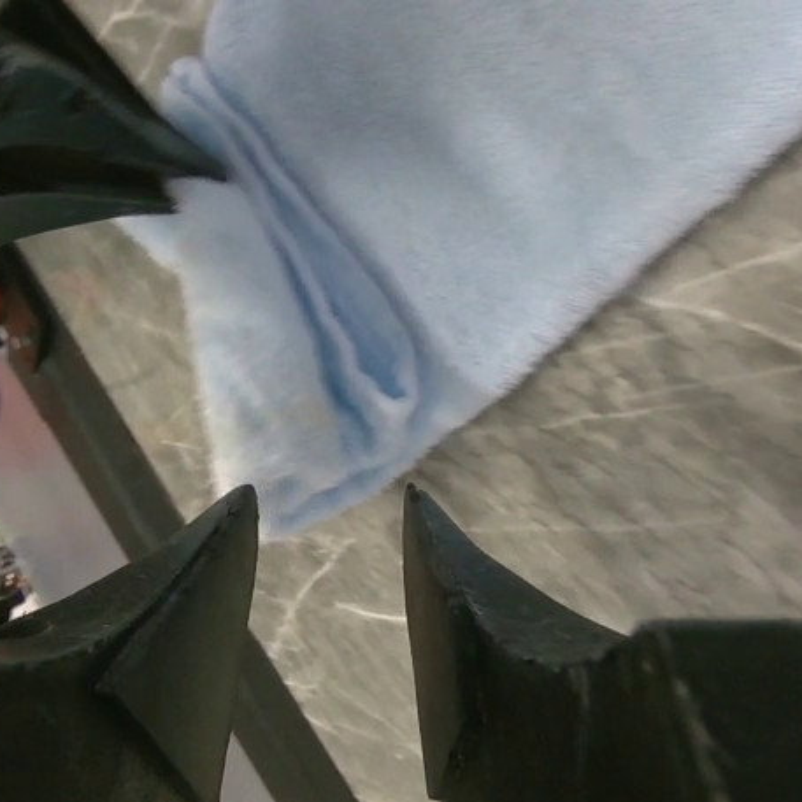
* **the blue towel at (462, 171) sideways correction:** Right 1.4 inches.
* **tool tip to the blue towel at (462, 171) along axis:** 3.9 inches.
